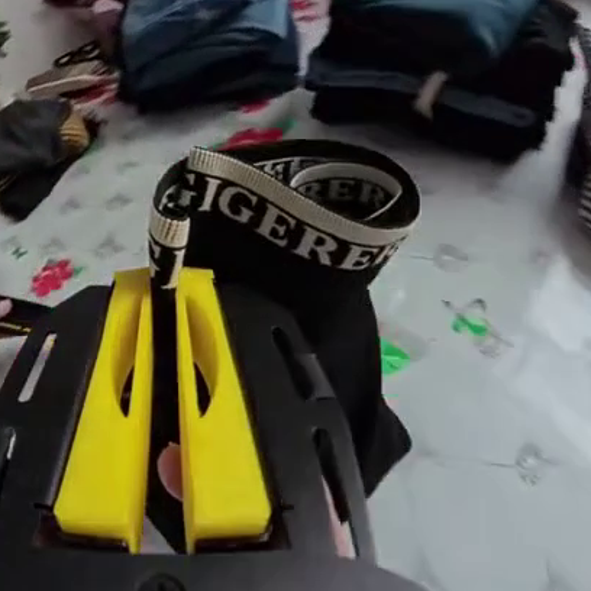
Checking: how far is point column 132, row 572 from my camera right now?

Roughly 4.5 centimeters.

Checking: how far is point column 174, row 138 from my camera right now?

Roughly 77.6 centimeters.

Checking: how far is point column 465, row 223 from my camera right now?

Roughly 51.5 centimeters.

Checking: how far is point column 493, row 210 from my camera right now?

Roughly 52.1 centimeters.

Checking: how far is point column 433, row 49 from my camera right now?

Roughly 49.7 centimeters.

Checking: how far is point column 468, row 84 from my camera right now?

Roughly 52.9 centimeters.

